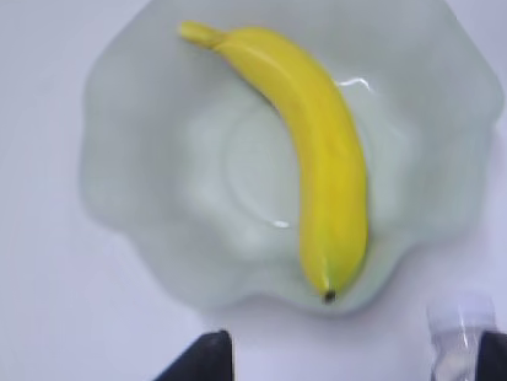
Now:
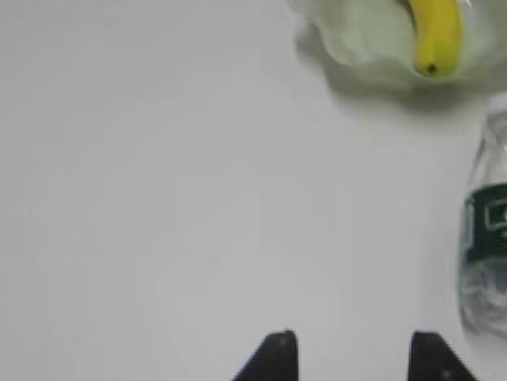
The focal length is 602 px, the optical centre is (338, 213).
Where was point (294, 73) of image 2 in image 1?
[135, 279]
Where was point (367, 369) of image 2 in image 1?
out of view
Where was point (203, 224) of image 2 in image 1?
out of view
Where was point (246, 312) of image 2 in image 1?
out of view
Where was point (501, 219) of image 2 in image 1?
out of view
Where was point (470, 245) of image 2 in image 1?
out of view
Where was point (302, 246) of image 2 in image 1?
out of view
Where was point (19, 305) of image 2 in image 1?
out of view
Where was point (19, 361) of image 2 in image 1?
out of view
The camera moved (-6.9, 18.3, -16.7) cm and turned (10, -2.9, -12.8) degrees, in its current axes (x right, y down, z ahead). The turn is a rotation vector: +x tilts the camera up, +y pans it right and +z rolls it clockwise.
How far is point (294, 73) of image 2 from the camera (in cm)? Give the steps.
In image 1: (135, 279)
Lens distortion: small
Without the rotation = (135, 279) rotated by (-10, 2.9, 12.8) degrees = (142, 341)
Disparity in y = 341 - 73 = 268 px
Pixels from centre = 341 - 213 = 128 px
Depth = (focal length · move down - pixels from centre · move ahead) / disparity = (602 · 18.3 - 128 · (-16.7)) / 268 = (11016.6 - (-2137.6)) / 268 = 13154.2 / 268 = 49.1 cm
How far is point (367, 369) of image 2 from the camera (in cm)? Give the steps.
In image 1: out of view, so can't triangulate
Depth by eye ≈ 35.1 cm
